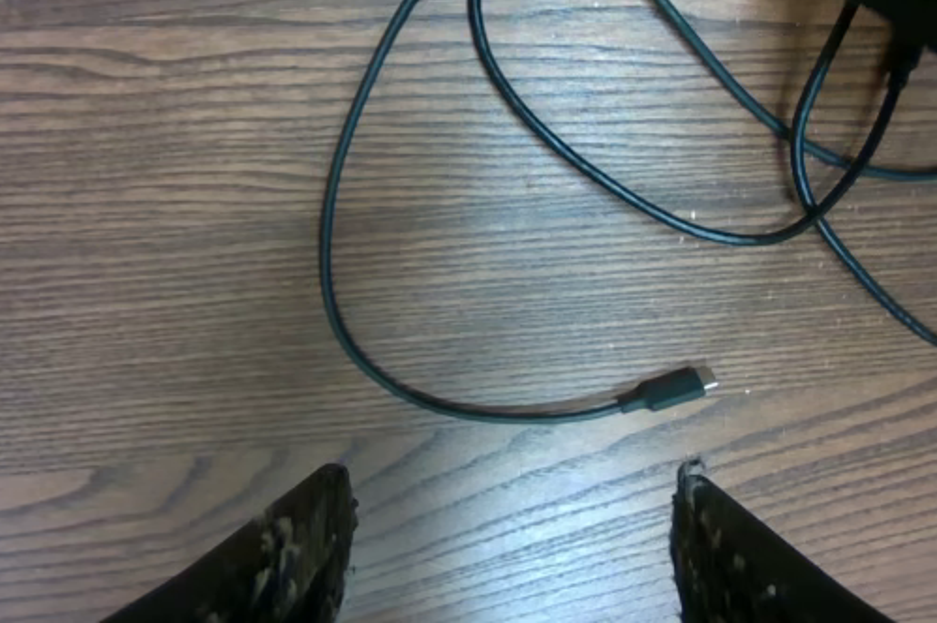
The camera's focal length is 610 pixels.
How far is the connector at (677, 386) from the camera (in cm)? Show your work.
True size ≈ 4.1 cm
Edge pixels: (622, 405), (713, 375)
Size in pixels = √((713 − 622)² + (405 − 375)²) = 96 px
Depth = focal length × true size ÷ size in pixels = 610 × 4.1 ÷ 96 = 26.1 cm
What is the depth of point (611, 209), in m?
0.240
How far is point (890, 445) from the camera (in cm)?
27.3
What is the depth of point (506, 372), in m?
0.248
